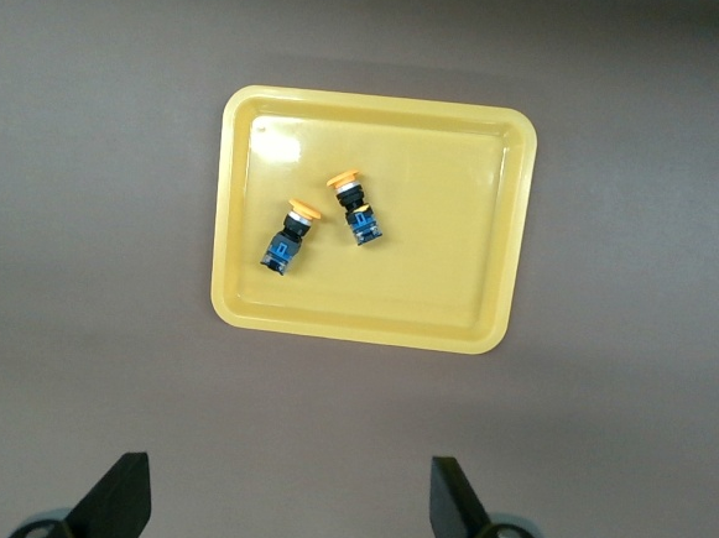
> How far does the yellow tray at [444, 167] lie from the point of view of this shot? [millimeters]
From the lens, the yellow tray at [444, 167] is about 534 millimeters away.
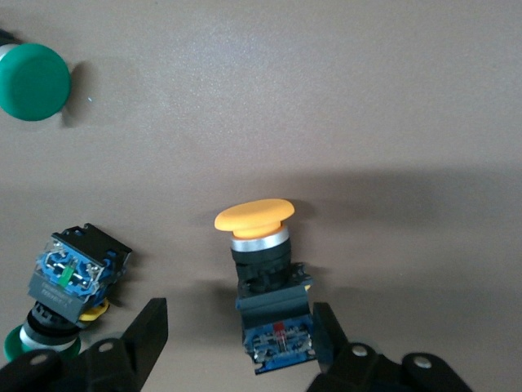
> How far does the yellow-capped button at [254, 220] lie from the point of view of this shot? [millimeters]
From the lens, the yellow-capped button at [254, 220] is about 147 millimeters away.
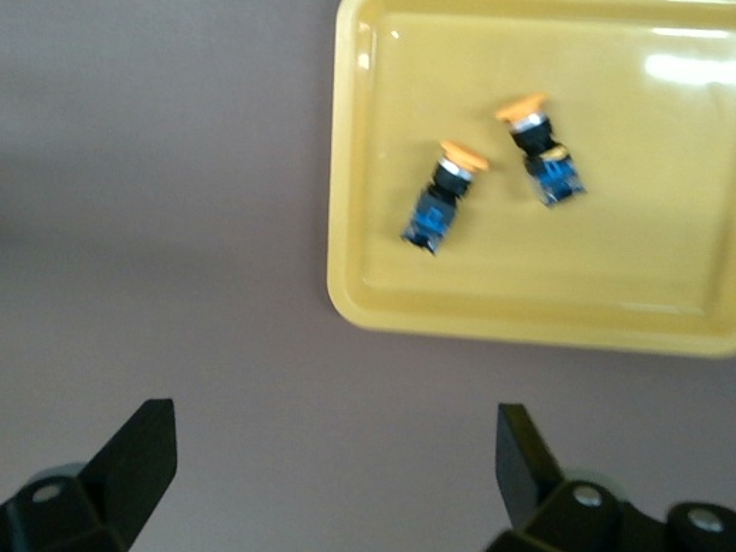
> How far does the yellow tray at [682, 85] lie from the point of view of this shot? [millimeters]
From the lens, the yellow tray at [682, 85] is about 402 millimeters away.
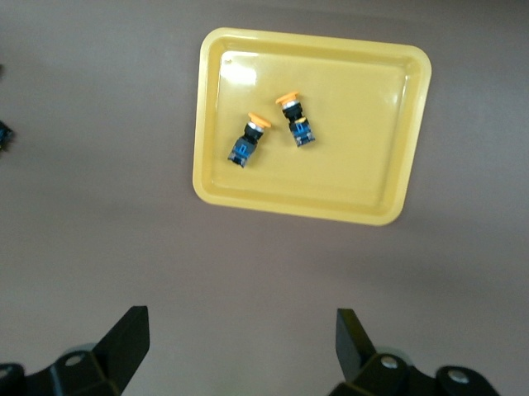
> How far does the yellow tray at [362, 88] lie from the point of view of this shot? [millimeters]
From the lens, the yellow tray at [362, 88] is about 487 millimeters away.
